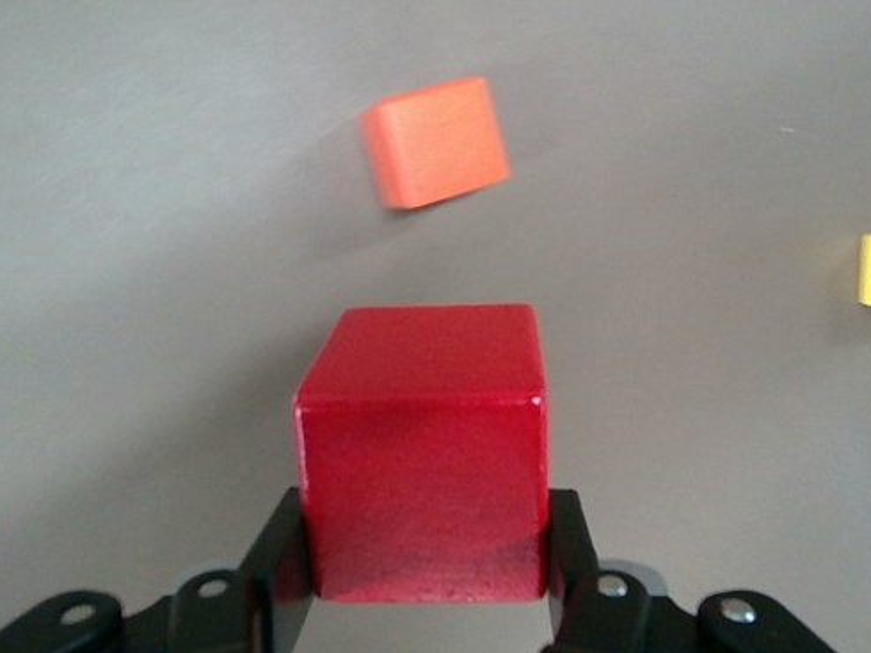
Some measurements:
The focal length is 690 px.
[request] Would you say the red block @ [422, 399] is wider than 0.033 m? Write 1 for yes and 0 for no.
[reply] 1
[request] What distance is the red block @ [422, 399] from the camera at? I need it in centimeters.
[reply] 13.1 cm
